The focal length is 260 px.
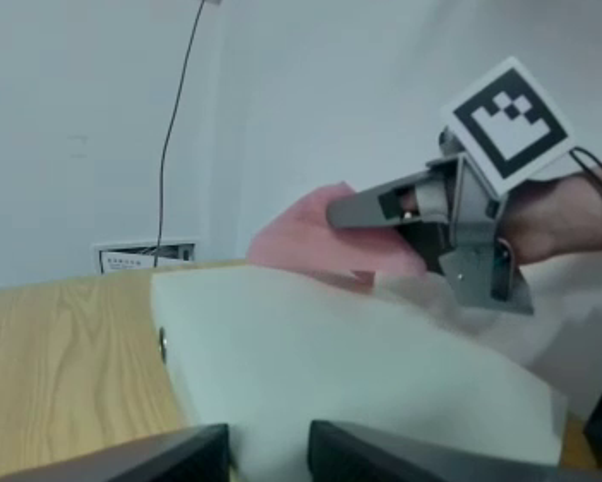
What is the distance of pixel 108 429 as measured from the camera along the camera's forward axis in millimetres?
115

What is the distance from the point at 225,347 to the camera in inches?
5.18

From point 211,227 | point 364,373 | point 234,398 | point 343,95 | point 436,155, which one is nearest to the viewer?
point 234,398

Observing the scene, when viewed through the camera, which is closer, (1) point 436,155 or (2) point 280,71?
(1) point 436,155

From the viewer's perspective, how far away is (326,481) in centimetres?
7.0

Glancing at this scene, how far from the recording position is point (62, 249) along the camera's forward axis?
529 mm

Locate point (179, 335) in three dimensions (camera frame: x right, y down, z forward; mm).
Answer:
(-80, 60, 149)

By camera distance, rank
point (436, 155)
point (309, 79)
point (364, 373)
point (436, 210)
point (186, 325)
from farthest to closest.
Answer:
point (309, 79) → point (436, 155) → point (436, 210) → point (186, 325) → point (364, 373)

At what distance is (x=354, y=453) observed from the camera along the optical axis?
63 mm

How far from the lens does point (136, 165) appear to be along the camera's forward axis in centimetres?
61.0

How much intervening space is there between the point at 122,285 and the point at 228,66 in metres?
0.669

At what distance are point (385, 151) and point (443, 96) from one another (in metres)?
0.122

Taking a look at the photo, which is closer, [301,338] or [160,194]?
[301,338]

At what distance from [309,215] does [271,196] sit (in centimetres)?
42.2

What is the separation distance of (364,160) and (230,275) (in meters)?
0.332

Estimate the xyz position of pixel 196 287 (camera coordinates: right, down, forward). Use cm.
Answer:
(-8.7, 3.7, 20.2)

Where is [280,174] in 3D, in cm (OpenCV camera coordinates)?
(-4.8, -16.3, 63.6)

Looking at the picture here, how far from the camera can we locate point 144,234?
66.5 cm

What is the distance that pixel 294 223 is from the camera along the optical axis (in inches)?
10.76

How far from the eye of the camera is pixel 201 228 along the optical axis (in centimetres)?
76.9

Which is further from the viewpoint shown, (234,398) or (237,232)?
(237,232)

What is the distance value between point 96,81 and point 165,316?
69.1 centimetres

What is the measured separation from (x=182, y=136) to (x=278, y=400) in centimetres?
73.8
